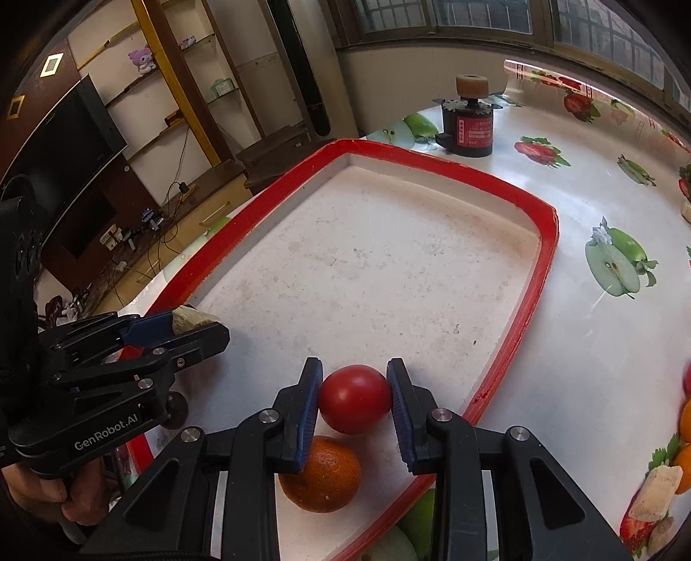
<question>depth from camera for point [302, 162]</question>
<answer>8.4in</answer>
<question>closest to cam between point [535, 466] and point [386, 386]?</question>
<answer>point [535, 466]</answer>
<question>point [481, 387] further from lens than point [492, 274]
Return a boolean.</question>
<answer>false</answer>
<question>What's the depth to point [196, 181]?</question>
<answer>61.1in</answer>
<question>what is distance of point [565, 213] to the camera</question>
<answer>6.6in</answer>
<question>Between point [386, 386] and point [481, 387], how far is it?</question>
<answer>1.8in</answer>
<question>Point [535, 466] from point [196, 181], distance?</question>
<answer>82.9in</answer>
